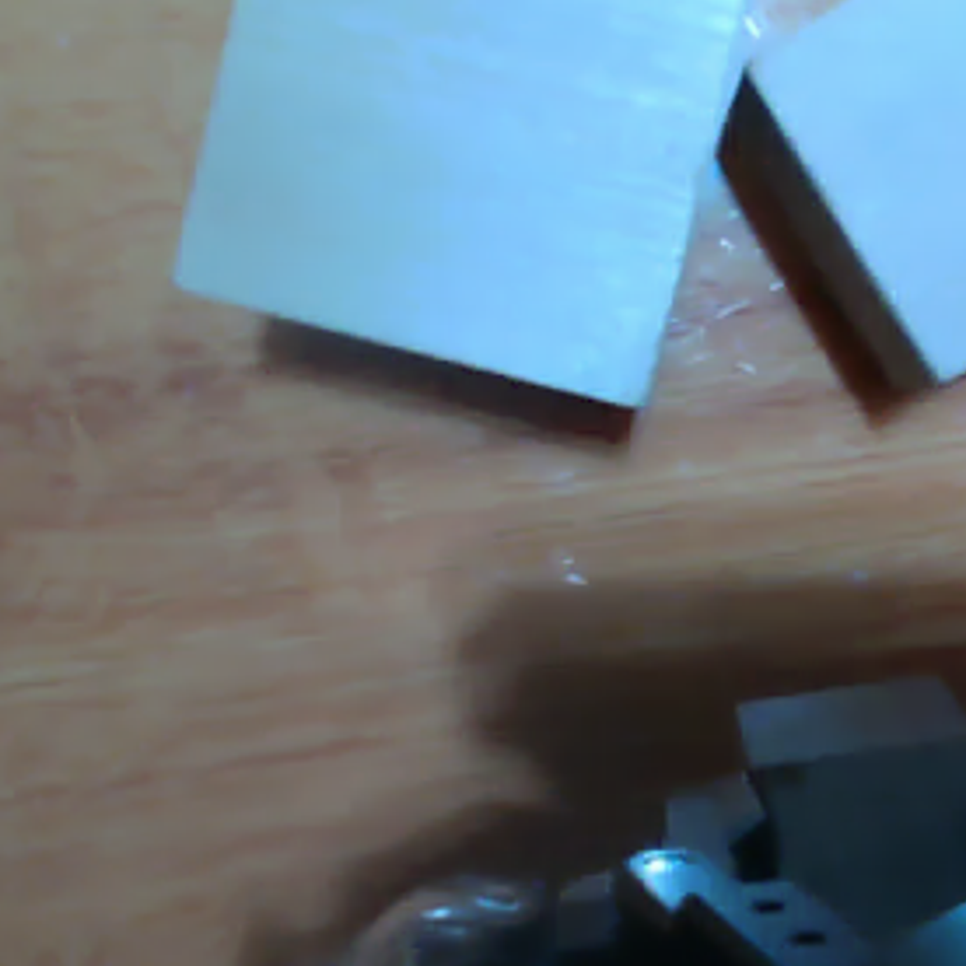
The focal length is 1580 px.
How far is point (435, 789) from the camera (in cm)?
25.8
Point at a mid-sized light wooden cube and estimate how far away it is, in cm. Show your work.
Pixel: (484, 43)
Opposite edges: (226, 54), (697, 176)
Size in the image = √((697 − 226)² + (176 − 54)²) = 487 px
Real size ≈ 5.9 cm
Depth = focal length × real size ÷ size in the image = 1580 × 5.9 ÷ 487 = 19.1 cm
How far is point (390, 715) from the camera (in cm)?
25.7
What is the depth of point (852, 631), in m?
0.255
